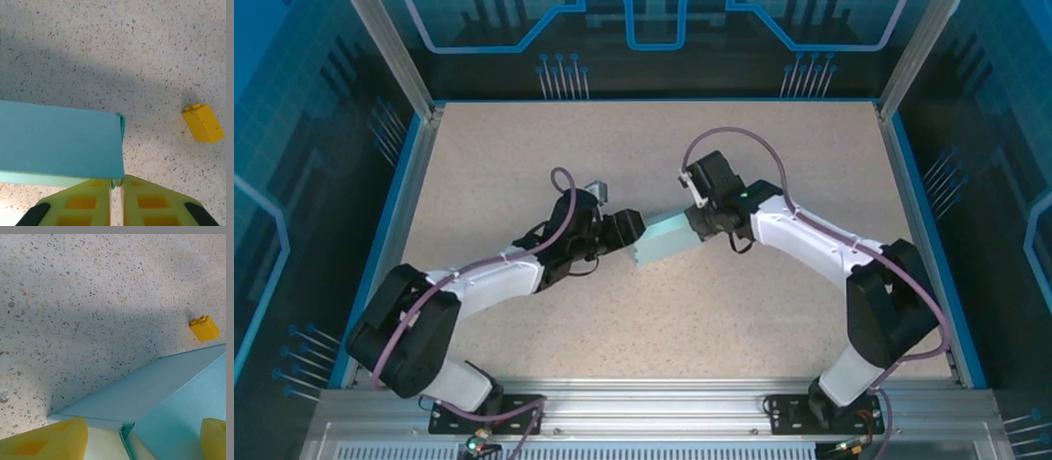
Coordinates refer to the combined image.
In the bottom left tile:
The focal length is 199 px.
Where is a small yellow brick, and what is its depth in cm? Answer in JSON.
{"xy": [204, 328], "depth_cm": 31.0}
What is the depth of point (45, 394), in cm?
16.1
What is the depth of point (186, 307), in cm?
32.5
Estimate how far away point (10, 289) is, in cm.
15.5
